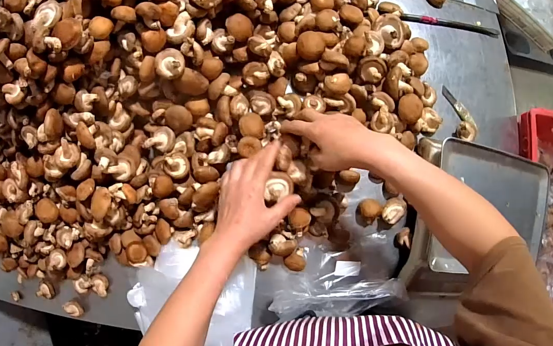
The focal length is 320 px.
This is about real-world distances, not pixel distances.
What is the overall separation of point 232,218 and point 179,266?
21.1 cm

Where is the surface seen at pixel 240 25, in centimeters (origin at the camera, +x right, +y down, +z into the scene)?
(-5.7, -26.7, 52.6)

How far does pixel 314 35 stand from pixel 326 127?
19.2 centimetres

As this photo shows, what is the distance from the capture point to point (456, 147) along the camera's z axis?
551mm

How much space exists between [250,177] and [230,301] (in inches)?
10.50

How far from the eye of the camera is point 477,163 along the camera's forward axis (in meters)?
0.52

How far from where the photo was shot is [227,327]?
0.55 meters

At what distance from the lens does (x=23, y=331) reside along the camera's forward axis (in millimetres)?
1014

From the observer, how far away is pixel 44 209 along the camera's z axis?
48.9 centimetres

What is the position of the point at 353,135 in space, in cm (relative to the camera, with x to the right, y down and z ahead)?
(10.6, -5.2, 42.6)

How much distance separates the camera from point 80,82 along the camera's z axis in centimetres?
45.6

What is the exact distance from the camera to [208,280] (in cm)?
40.3

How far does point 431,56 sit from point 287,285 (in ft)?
1.94

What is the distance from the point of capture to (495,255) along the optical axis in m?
0.31

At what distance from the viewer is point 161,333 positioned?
344 millimetres

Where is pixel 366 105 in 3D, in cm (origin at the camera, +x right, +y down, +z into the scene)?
(16.9, -12.6, 56.7)
